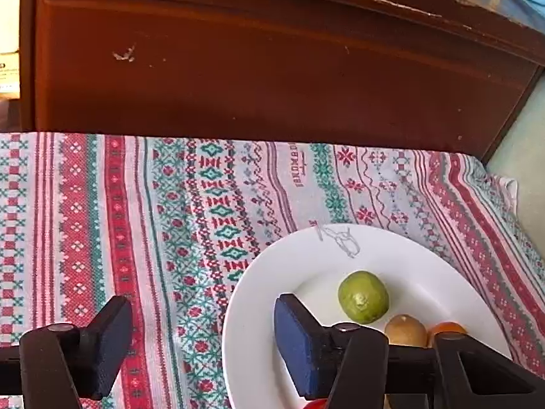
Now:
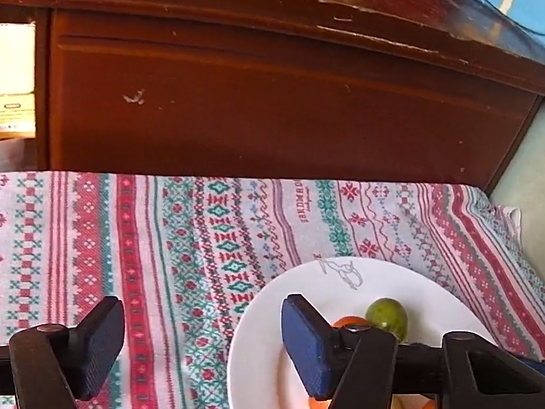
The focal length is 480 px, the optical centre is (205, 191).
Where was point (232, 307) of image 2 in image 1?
[226, 275]
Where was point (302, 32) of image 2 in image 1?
out of view
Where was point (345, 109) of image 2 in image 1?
[343, 71]
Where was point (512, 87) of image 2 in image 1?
[514, 56]
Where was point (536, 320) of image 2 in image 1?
[533, 294]
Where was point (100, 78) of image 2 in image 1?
[88, 35]
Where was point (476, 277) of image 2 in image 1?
[473, 248]
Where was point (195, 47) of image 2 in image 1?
[189, 2]
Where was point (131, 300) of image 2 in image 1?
[120, 268]
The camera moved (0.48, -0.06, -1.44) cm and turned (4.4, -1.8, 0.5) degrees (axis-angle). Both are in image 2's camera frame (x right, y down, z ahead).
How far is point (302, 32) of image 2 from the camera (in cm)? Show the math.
In image 1: out of view, so can't triangulate
Depth by eye ≈ 29.8 cm
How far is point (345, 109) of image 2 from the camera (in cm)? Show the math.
In image 1: (343, 71)
Lens distortion: too large to triangulate
Depth by eye ≈ 36.1 cm
